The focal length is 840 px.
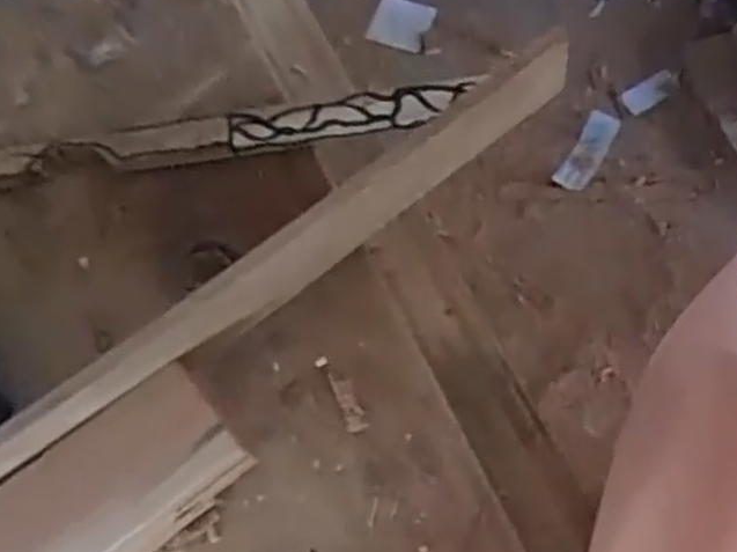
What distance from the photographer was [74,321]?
370mm

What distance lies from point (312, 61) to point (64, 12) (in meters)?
0.115

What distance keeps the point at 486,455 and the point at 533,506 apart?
2.8cm

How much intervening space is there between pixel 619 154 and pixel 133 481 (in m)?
1.139

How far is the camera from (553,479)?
320 mm

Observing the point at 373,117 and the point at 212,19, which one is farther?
the point at 212,19

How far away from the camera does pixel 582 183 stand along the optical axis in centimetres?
129.9

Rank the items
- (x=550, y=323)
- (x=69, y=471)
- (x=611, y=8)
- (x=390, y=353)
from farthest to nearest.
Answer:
(x=611, y=8), (x=550, y=323), (x=390, y=353), (x=69, y=471)

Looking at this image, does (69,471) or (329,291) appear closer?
(69,471)

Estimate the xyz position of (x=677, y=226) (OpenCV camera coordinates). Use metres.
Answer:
(0.481, -0.078, 1.244)

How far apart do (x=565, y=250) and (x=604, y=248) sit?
0.061 metres

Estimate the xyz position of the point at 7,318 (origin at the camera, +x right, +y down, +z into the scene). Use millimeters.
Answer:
(-143, 18, 376)

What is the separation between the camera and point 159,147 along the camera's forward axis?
38.4cm

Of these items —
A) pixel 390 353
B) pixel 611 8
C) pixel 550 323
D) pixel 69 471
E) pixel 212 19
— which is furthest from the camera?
pixel 611 8

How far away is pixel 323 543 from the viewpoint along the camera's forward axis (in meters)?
0.311

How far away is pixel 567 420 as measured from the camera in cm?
116.5

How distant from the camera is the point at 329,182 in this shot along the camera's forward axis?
0.390 m

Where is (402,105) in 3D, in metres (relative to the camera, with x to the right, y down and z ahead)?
(0.016, -0.073, 0.366)

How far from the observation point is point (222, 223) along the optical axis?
37.6 centimetres

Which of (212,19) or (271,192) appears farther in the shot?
(212,19)

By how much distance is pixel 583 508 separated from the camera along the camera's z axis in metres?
0.311

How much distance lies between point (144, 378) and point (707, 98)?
1.192 metres

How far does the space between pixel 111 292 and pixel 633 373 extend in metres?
0.931
